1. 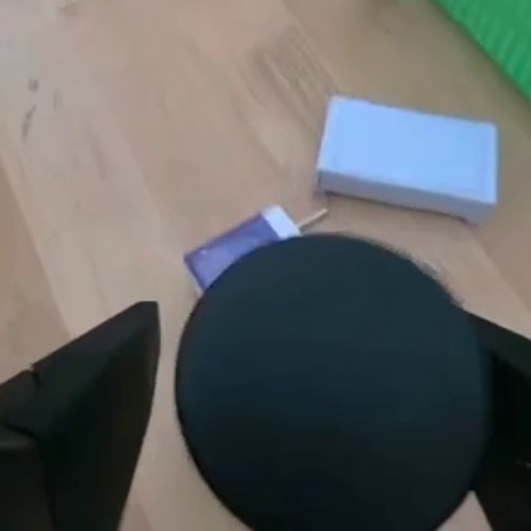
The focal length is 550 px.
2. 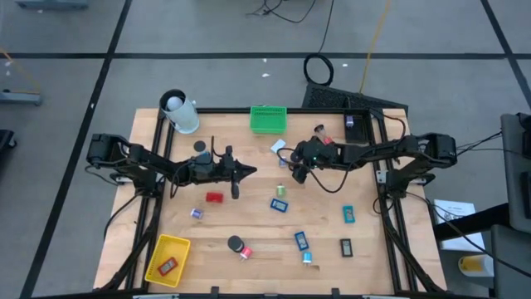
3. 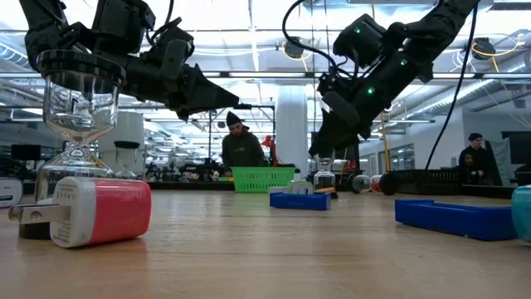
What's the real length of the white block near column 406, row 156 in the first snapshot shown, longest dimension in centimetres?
roughly 6.3 cm
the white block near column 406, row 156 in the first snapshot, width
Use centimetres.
roughly 3.7 cm
